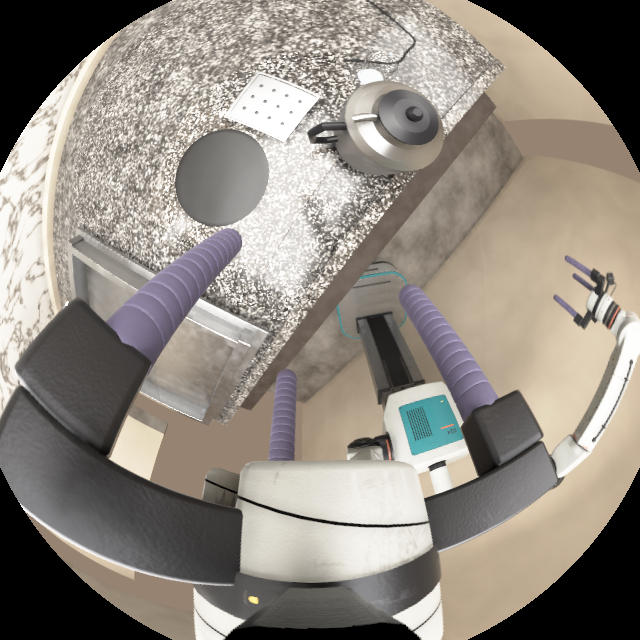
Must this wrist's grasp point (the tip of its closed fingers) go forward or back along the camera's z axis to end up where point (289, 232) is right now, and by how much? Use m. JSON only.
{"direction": "forward", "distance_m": 0.359}

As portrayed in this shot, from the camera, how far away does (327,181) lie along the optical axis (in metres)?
0.428

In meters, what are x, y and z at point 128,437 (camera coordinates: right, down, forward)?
(-1.543, 0.947, 1.019)

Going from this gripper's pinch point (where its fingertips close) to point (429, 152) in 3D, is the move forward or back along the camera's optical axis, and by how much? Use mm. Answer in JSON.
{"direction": "forward", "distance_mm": 103}

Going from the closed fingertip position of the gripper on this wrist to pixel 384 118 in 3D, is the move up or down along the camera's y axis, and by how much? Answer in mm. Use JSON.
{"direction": "up", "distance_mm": 279}

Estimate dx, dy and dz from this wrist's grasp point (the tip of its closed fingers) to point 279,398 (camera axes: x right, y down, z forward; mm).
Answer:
(-23, 65, 5)

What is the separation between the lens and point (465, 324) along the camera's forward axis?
1.117 metres

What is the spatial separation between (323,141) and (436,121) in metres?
0.224

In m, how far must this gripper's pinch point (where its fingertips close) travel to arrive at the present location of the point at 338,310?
1.279

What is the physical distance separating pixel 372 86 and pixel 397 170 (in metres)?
0.162

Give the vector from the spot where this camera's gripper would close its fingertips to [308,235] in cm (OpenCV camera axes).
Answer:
(-2.2, -20.6, 36.7)

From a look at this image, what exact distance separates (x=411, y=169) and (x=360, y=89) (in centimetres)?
16.9

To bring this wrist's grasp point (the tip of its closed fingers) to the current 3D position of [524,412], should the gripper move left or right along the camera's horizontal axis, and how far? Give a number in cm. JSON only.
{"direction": "right", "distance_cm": 7.9}

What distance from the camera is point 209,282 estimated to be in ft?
0.231

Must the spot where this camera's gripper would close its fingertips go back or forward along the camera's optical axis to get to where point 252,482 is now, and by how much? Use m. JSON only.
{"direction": "back", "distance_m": 0.109}

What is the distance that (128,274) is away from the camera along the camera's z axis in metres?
0.466

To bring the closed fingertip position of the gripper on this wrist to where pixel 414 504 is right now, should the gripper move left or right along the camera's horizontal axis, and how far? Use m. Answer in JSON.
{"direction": "right", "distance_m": 0.028}

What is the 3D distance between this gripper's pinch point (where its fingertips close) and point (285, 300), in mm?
487

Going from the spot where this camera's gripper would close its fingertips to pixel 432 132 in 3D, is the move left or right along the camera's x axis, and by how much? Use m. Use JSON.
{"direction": "right", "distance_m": 0.177}

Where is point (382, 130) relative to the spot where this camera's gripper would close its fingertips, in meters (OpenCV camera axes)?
(0.100, -0.275, 0.077)
